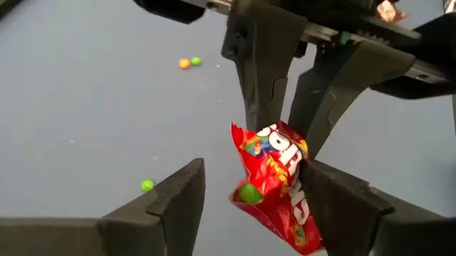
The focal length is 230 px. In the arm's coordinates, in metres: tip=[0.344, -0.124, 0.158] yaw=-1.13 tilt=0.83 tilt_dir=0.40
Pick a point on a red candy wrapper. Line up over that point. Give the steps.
Red candy wrapper: pixel (268, 195)
Spot straight below the gripper: (251, 170)
Gap right in the image ≈ 0.004 m
Gap up in the image ≈ -0.014 m
Image right, in the arm's axes = (cos(yaw), sin(yaw)) = (cos(-1.13), sin(-1.13)) = (0.427, -0.904)
Image up, in the arm's axes = (-sin(yaw), cos(yaw)) = (0.904, 0.427)
Move = gap right × image right + gap up × image up = 0.004 × (0.427, -0.904) + (-0.014) × (0.904, 0.427) = (-0.011, -0.010) m
Goal = tip + move = (0.344, -0.124) + (-0.011, -0.010) = (0.333, -0.134) m
Distance to move = √((-0.011)² + (-0.010)²) = 0.015 m
Already lined up (within 0.02 m)? 0.015 < 0.02, so yes
